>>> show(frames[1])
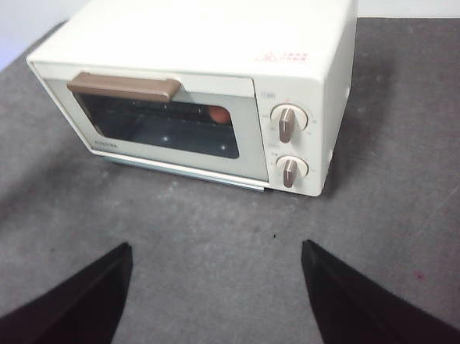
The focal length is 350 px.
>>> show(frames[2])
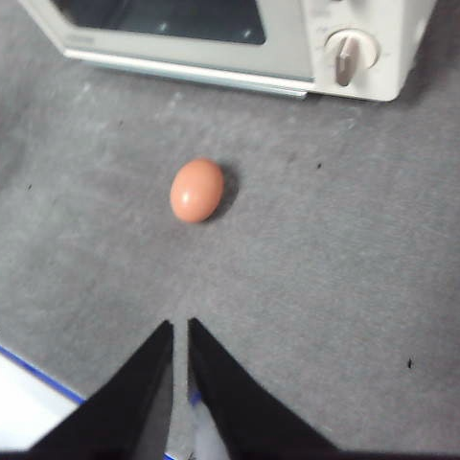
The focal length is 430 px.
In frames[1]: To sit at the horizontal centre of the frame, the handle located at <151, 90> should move right.
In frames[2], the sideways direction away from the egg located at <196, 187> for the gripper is left.
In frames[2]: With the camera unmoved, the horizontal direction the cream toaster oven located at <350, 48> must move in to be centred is left.
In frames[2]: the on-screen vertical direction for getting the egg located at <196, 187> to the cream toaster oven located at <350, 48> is up
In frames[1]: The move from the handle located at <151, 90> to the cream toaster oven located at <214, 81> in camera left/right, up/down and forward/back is 6.3 centimetres to the right, 0.7 centimetres up and 1.1 centimetres back.
